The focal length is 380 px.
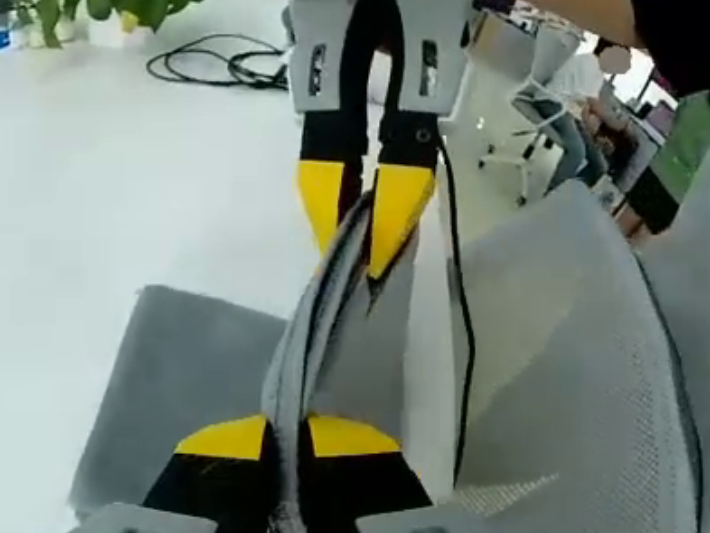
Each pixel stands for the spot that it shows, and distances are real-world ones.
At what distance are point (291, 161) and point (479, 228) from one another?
164.1 cm

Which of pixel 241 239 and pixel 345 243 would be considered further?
pixel 241 239

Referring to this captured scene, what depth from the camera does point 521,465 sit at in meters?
0.256

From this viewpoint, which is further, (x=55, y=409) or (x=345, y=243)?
(x=55, y=409)

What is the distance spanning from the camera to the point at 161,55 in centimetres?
51.7

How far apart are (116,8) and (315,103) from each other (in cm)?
53.1

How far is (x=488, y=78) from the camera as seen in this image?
401.1cm

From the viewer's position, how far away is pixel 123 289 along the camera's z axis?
0.841 ft

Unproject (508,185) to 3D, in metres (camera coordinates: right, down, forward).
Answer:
(1.018, -0.510, 2.326)

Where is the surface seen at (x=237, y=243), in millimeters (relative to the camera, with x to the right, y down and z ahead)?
(-104, -20, 328)

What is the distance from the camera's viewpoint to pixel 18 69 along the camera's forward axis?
38.7cm

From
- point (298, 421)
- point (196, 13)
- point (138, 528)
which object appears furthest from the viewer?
point (196, 13)

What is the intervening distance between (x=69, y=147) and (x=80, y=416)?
30.9 cm

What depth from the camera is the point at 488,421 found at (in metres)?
0.293

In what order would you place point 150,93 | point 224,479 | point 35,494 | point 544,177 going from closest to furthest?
point 224,479 < point 35,494 < point 150,93 < point 544,177

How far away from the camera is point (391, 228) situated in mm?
148

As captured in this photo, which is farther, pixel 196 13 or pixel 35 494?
pixel 196 13

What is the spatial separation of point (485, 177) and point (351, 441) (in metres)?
2.416

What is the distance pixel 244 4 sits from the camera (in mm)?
854

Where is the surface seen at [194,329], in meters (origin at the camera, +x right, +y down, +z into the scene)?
(-0.115, 0.047, 0.258)

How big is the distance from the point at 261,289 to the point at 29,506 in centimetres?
24.7

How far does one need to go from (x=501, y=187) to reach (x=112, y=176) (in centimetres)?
231.3

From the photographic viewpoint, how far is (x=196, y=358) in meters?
0.244
